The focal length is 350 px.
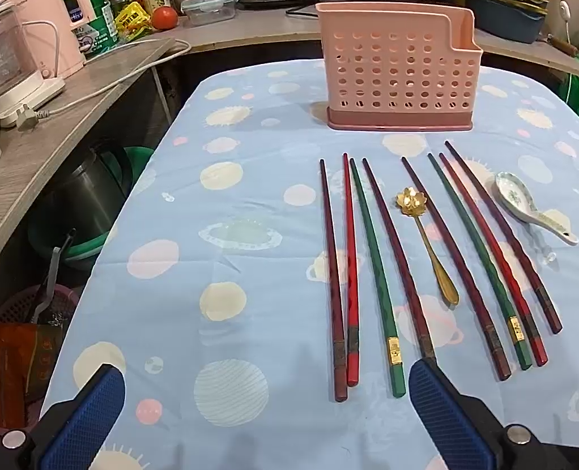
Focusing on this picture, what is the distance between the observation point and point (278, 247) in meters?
0.279

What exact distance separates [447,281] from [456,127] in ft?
0.771

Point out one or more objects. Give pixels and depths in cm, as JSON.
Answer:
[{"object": "gold spoon", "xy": [427, 244], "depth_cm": 26.7}, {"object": "table", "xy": [239, 290], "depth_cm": 25.4}]

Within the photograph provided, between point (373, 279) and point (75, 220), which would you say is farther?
point (75, 220)

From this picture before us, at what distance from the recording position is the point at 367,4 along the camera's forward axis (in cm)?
33.4

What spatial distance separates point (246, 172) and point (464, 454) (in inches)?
12.68

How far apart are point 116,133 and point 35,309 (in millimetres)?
452

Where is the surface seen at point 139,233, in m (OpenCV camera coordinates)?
(-0.142, -0.003, 0.309)

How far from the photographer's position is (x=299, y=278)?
0.257 metres

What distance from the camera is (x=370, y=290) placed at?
0.244m

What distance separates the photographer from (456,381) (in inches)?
7.42

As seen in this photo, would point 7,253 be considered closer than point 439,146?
No

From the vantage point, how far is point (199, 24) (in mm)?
768

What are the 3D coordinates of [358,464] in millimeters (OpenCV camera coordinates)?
(42, 128, 162)

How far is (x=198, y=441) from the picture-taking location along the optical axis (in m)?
0.178

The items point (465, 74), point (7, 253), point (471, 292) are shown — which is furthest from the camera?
point (7, 253)

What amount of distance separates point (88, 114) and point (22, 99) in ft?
0.757

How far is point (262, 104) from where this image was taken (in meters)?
0.467
